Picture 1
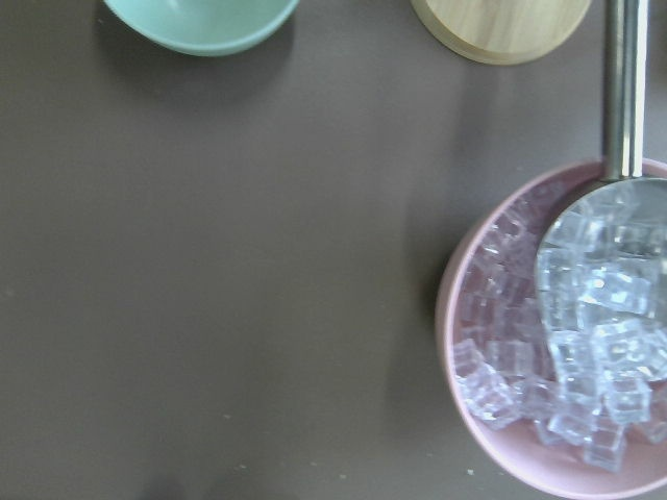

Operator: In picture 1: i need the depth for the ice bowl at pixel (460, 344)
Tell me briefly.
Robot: 0.326 meters from the camera.
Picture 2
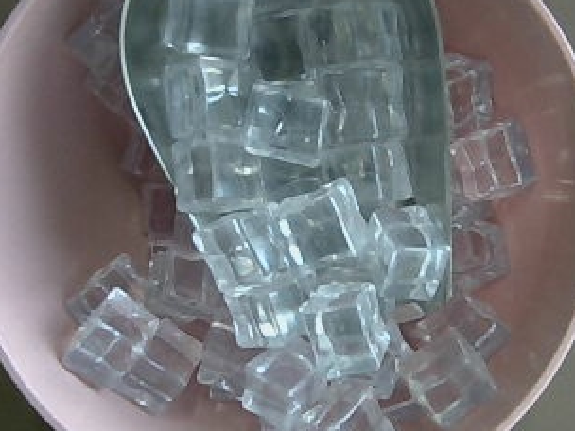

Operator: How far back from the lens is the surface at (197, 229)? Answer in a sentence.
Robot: That's 0.285 meters.
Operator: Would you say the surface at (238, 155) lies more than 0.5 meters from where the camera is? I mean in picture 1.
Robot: No
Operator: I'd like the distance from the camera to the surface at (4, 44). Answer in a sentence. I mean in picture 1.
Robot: It's roughly 0.325 meters from the lens.
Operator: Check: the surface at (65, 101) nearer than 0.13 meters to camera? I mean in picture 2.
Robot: No
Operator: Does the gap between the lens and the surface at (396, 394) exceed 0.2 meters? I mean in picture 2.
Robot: Yes
